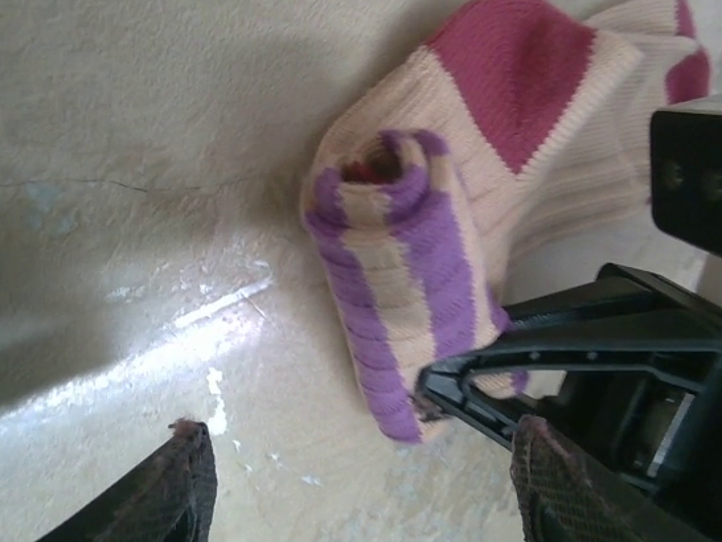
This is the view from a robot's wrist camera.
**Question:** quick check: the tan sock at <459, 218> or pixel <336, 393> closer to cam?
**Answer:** the tan sock at <459, 218>

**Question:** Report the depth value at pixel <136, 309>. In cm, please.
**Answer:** roughly 11.0 centimetres

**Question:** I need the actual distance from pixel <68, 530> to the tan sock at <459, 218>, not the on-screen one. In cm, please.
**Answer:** roughly 9.1 centimetres

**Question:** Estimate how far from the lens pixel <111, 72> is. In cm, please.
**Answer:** roughly 9.5 centimetres

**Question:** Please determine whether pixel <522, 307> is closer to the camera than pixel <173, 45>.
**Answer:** no

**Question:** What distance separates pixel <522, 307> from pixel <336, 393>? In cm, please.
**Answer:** roughly 6.5 centimetres

